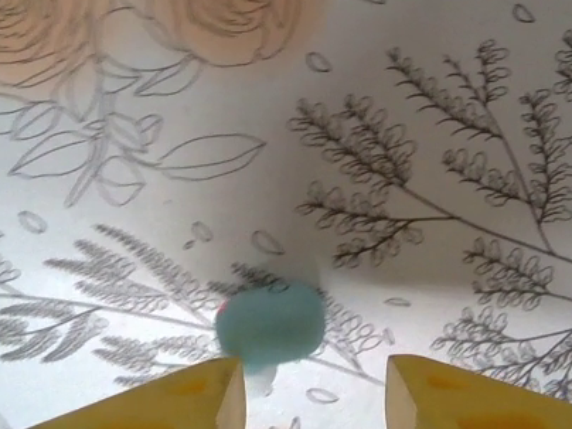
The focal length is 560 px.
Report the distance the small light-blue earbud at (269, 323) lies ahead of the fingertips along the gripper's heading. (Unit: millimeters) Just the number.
19
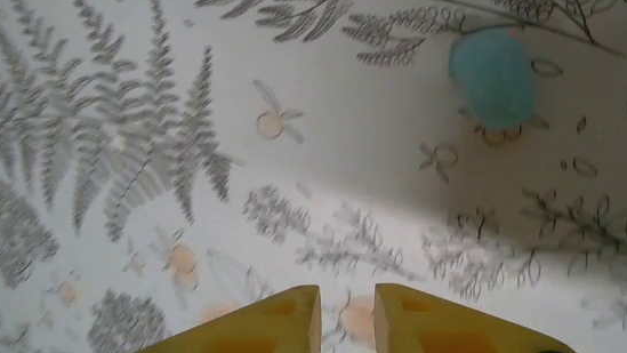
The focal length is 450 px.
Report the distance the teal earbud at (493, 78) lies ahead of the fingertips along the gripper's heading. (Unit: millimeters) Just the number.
21
